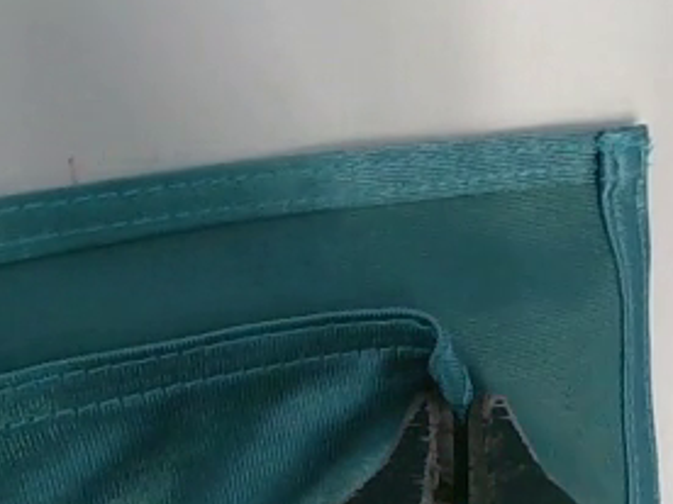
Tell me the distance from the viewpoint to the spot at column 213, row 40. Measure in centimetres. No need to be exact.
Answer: 15
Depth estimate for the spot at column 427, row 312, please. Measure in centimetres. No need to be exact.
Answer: 17
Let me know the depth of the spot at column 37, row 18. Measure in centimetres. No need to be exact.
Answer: 15
